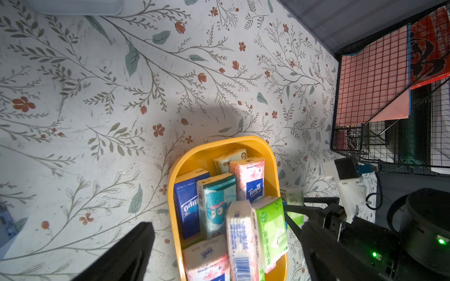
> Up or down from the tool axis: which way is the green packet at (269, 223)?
down
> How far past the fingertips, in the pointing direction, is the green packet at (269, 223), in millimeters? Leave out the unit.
73
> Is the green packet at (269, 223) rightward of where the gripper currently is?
yes
